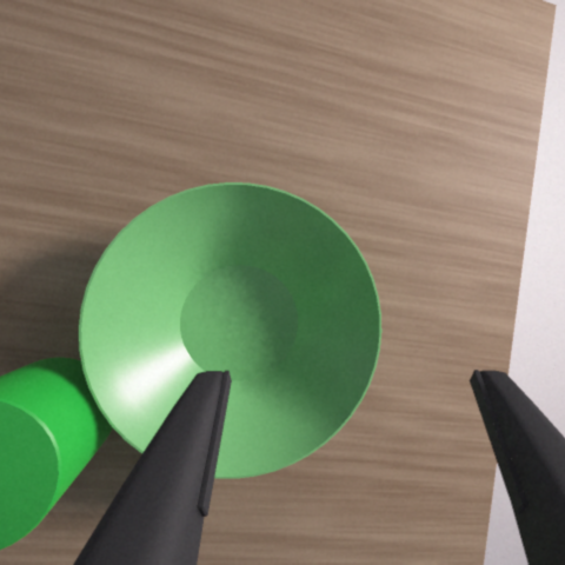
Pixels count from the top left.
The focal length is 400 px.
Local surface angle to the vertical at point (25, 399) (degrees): 0
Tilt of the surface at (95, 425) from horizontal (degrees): 90
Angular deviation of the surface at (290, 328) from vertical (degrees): 90
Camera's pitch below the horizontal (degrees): 83
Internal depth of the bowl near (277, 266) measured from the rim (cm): 4
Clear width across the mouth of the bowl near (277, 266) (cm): 14
